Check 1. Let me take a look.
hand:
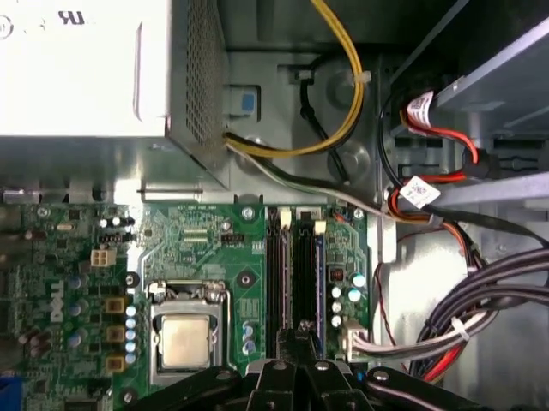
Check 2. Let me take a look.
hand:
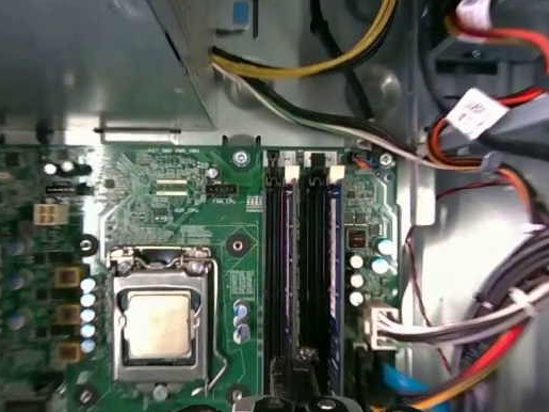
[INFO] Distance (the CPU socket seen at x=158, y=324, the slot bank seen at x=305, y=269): 8 cm
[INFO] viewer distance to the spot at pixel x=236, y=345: 21 cm
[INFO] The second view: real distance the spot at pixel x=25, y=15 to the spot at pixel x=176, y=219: 13 cm
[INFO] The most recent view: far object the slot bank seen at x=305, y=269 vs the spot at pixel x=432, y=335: the slot bank seen at x=305, y=269
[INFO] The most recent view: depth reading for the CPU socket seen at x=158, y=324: 20 cm
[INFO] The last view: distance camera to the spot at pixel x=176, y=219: 21 cm
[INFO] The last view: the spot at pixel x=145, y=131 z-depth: 21 cm
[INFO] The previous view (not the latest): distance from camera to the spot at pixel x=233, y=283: 22 cm
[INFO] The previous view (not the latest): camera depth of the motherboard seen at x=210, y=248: 22 cm
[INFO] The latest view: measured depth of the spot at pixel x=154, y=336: 20 cm
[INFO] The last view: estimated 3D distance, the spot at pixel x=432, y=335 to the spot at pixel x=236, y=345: 9 cm
